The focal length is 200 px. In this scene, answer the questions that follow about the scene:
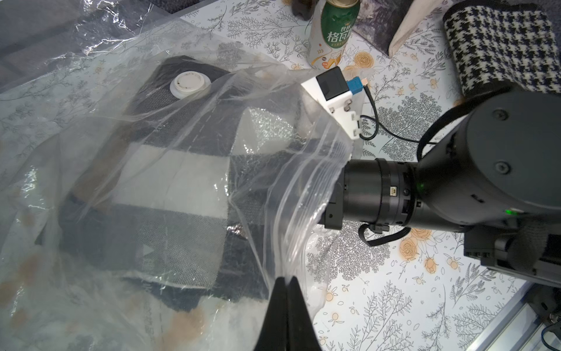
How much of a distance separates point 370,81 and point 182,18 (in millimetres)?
397

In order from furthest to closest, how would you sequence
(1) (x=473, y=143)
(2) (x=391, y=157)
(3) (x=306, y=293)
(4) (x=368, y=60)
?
(4) (x=368, y=60), (2) (x=391, y=157), (3) (x=306, y=293), (1) (x=473, y=143)

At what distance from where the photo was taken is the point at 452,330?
282 mm

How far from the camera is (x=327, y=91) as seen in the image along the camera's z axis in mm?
195

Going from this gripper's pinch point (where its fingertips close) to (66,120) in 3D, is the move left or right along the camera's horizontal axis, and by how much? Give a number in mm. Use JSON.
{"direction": "left", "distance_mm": 363}

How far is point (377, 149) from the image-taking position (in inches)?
13.71

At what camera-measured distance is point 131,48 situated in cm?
37.2

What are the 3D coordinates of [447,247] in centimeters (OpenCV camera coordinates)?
(26.3, 10.9, 31.2)

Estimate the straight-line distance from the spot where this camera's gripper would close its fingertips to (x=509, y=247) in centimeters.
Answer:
16.8

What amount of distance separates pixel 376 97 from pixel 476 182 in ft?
1.063

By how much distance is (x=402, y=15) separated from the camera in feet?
1.181

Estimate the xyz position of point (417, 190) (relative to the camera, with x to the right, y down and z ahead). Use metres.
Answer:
(0.104, 0.012, 0.151)

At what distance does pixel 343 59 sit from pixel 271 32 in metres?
0.156

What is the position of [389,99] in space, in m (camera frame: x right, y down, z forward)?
(0.205, -0.134, 0.377)

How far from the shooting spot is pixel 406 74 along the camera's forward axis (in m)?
0.394

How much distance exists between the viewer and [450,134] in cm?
11.8

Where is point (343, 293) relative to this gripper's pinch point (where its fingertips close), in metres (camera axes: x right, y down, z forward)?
(0.089, 0.113, 0.191)

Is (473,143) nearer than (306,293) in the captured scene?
Yes

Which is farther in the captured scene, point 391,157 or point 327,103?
point 391,157

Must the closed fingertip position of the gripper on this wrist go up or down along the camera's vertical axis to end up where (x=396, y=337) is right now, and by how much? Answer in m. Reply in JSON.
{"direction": "down", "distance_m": 0.166}

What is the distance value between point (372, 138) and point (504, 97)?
253 millimetres

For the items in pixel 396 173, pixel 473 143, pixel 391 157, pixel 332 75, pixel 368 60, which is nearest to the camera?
pixel 473 143

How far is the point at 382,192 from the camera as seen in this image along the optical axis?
6.39 inches

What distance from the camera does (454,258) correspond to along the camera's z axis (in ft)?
1.011

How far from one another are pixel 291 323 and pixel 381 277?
0.944 feet

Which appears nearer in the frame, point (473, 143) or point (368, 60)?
point (473, 143)
